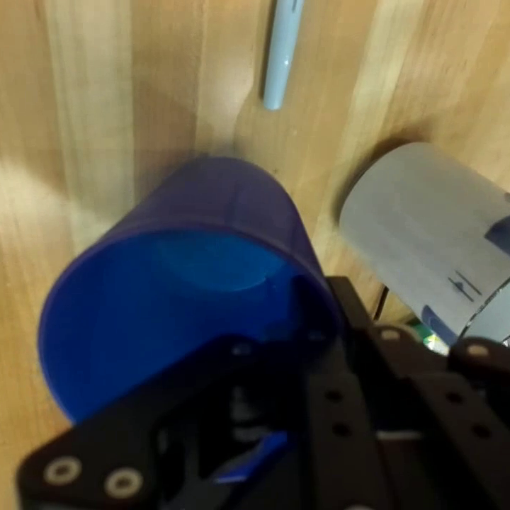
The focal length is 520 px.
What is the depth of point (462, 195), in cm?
23.5
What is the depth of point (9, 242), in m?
0.195
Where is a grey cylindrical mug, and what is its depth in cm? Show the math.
Position in the image: (431, 230)
Edges: (410, 309), (493, 184)
Apparent size = sqrt((493 - 410)^2 + (309 - 184)^2) = 150 px
Real size: about 6.9 cm
Distance = focal length * real size / apparent size = 520 * 6.9 / 150 = 23.9 cm
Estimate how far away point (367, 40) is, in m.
0.218
